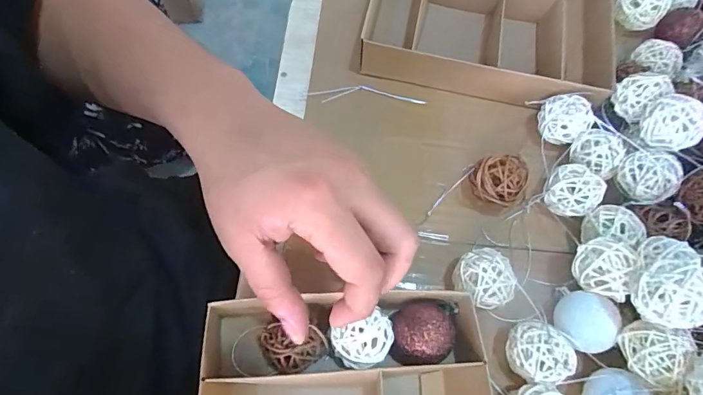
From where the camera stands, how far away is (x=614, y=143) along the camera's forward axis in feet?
1.065

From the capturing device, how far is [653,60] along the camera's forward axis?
0.362 meters

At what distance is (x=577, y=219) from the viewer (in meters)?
0.332

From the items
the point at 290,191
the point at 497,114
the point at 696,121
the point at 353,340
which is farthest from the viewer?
the point at 497,114

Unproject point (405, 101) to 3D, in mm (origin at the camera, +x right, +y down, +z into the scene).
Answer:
(47, -83, 379)

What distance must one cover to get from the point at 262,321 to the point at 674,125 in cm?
30.9

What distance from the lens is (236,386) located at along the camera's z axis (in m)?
0.280

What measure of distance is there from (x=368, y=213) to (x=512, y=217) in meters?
0.166

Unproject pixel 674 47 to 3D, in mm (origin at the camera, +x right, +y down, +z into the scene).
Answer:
(267, -124, 359)

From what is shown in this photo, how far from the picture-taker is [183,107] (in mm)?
245

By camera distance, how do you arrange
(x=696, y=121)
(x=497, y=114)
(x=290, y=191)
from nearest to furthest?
(x=290, y=191), (x=696, y=121), (x=497, y=114)

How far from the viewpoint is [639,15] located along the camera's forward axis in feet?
1.295

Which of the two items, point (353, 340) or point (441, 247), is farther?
point (441, 247)

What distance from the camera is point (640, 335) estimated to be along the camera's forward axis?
0.256 meters

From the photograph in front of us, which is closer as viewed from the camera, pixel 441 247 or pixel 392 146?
pixel 441 247

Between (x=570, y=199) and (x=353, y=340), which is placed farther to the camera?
(x=570, y=199)

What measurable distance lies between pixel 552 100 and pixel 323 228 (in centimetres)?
24.1

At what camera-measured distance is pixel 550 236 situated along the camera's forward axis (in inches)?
13.02

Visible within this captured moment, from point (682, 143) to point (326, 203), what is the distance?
0.844 ft

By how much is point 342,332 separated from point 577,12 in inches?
16.44

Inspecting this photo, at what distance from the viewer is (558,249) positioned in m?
0.326

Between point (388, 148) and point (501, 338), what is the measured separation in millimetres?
168

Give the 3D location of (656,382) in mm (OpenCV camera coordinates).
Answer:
(173, 105, 247)
